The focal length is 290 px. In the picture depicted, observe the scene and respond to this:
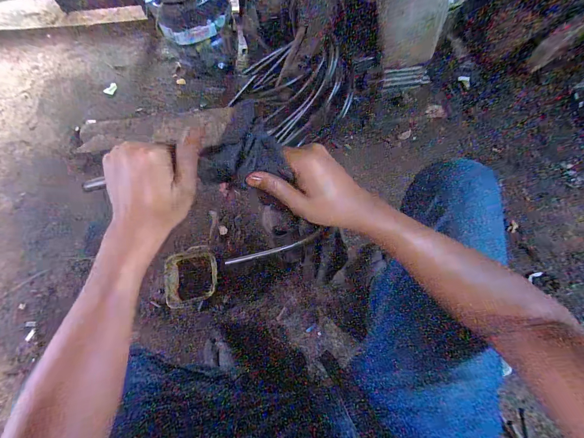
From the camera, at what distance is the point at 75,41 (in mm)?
1311

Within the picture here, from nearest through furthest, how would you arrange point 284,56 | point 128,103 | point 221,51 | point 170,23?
1. point 284,56
2. point 170,23
3. point 221,51
4. point 128,103

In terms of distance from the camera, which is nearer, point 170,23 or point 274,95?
point 274,95

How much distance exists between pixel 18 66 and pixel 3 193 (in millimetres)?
601

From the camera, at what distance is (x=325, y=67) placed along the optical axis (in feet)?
2.262

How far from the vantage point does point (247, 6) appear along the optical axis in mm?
1035

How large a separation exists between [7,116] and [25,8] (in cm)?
70.7

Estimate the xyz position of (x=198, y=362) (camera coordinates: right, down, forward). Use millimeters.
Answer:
(-230, 353, 708)

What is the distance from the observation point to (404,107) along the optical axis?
58.7 cm

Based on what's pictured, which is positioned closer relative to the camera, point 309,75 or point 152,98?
point 309,75

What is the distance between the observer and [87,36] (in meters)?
1.331

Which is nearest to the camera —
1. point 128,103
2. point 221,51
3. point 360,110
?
point 360,110

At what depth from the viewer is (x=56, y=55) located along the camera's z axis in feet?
4.141

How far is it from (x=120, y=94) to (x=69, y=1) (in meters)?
0.513

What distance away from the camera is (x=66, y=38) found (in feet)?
4.327

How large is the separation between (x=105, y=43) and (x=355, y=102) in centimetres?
127.3

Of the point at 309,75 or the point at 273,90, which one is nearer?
the point at 309,75

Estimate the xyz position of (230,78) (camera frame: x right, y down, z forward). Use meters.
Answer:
(-0.234, -0.535, 1.092)

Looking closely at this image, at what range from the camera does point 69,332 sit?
25.5cm

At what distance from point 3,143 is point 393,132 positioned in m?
1.411

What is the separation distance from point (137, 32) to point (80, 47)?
255 mm

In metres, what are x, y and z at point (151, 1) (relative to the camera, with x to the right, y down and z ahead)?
(-0.424, -0.654, 0.866)

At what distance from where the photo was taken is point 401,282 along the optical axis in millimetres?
453
